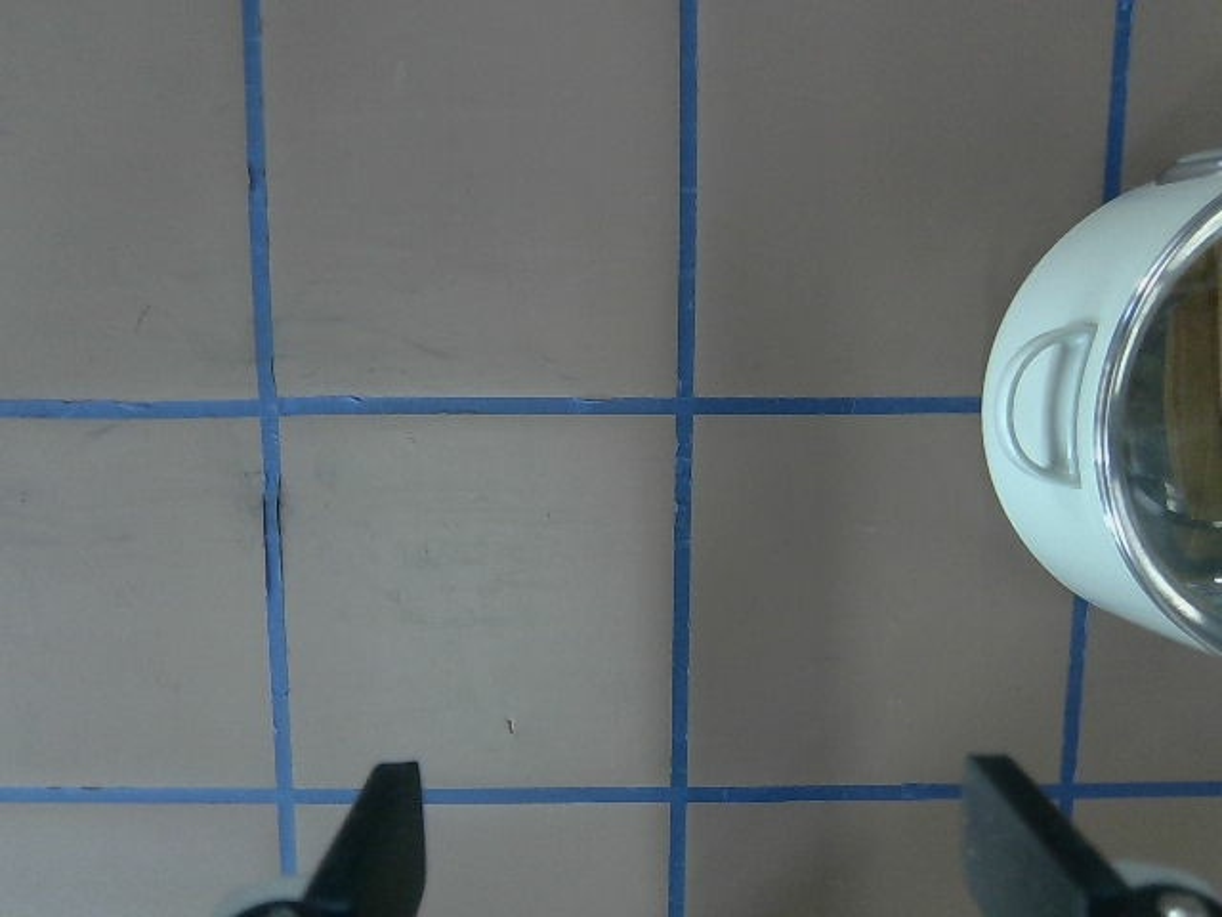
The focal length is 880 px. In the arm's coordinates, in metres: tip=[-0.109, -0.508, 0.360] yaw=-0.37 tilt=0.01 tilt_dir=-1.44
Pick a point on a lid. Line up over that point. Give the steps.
Lid: at (1159, 405)
Going straight down, the gripper lands at: (635, 489)
Offset right in the picture ≈ 0.292 m
Offset up in the picture ≈ 0.048 m
Picture right, in the arm's axes = (cos(yaw), sin(yaw)) = (cos(-0.37), sin(-0.37)) = (0.932, -0.362)
Picture up, in the arm's axes = (-sin(yaw), cos(yaw)) = (0.362, 0.932)
Move = offset right · picture right + offset up · picture up = 0.292 · (0.932, -0.362) + 0.048 · (0.362, 0.932) = (0.290, -0.061) m
Goal = tip + move = (-0.109, -0.508) + (0.290, -0.061) = (0.181, -0.569) m
Distance to move = √(0.290² + (-0.061)²) = 0.296 m
Already lined up (within 0.02 m)? 0.296 ≥ 0.02, so no
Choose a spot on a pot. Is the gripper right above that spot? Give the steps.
Pot: at (1100, 409)
Going straight down, the gripper lands at: (635, 489)
Offset right in the picture ≈ 0.201 m
Offset up in the picture ≈ 0.052 m
Picture right, in the arm's axes = (cos(yaw), sin(yaw)) = (cos(-0.37), sin(-0.37)) = (0.932, -0.362)
Picture up, in the arm's axes = (-sin(yaw), cos(yaw)) = (0.362, 0.932)
Move = offset right · picture right + offset up · picture up = 0.201 · (0.932, -0.362) + 0.052 · (0.362, 0.932) = (0.206, -0.024) m
Goal = tip + move = (-0.109, -0.508) + (0.206, -0.024) = (0.097, -0.532) m
Distance to move = √(0.206² + (-0.024)²) = 0.207 m
Lined up (within 0.02 m)? 0.207 ≥ 0.02, so no
